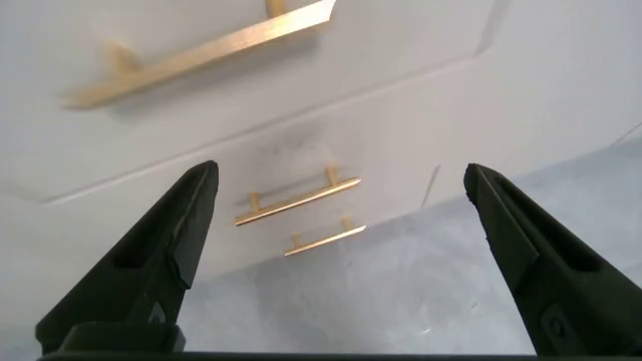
In this picture, how far from the camera is the point at (258,174)?
0.415 meters
depth of the point at (486,98)
0.434 meters
Say which is more distant from the camera: the point at (247,208) or the point at (379,305).
The point at (379,305)
How far back from the point at (55,35) is the point at (466,89) along the optical axis?
0.202 meters
For this image, determine the depth of the point at (584,181).
0.746 meters
